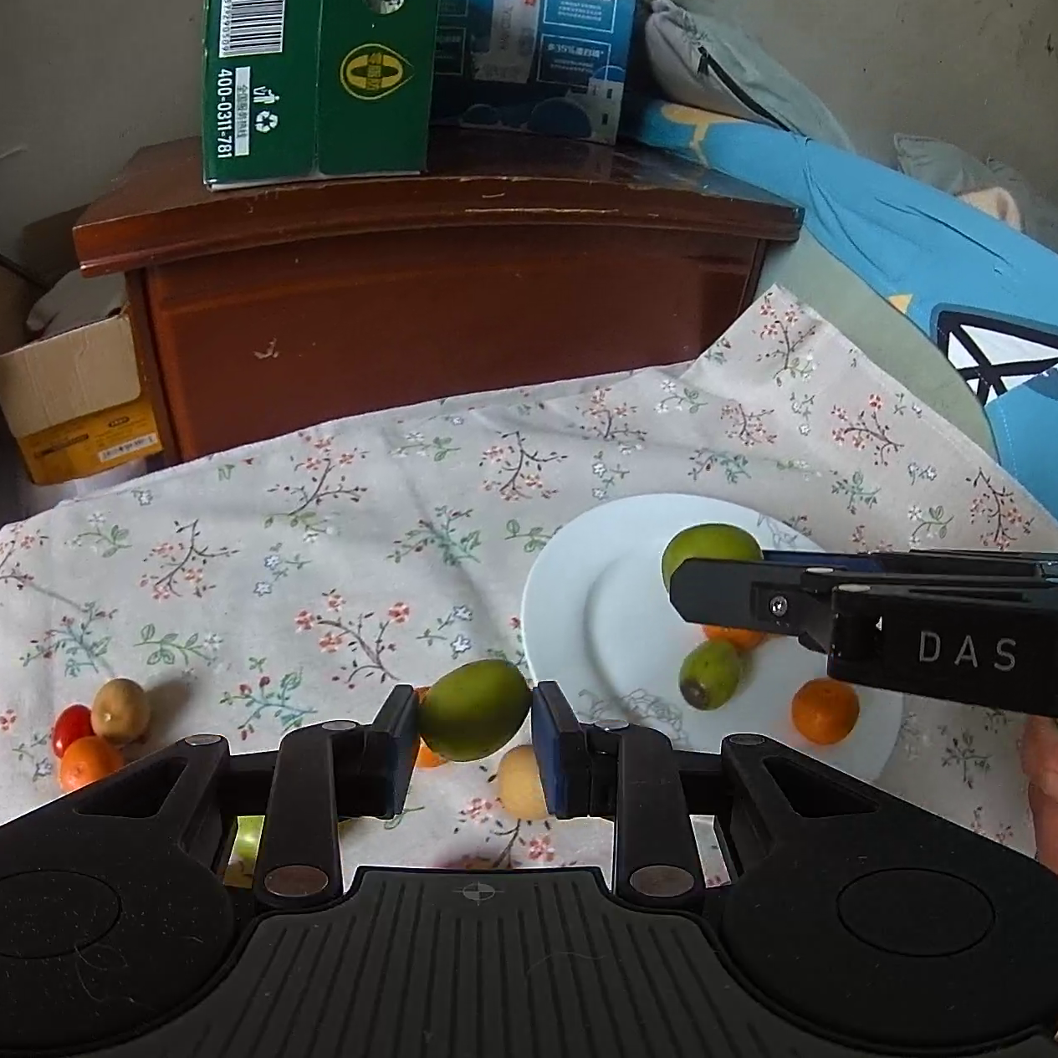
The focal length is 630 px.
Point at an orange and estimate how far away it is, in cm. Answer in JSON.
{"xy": [825, 708], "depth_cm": 24.2}
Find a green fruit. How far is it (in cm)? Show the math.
Location: (477, 708)
Edge pixels: (426, 743), (524, 677)
Span in the image = √((524 - 426)² + (743 - 677)²) = 118 px
True span ≈ 2.8 cm
Depth = focal length · true span / span in the image = 630 · 2.8 / 118 = 14.9 cm
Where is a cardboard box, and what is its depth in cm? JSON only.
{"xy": [319, 63], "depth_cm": 22.3}
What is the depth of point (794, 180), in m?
0.388
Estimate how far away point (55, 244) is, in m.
0.519
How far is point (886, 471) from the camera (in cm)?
38.1
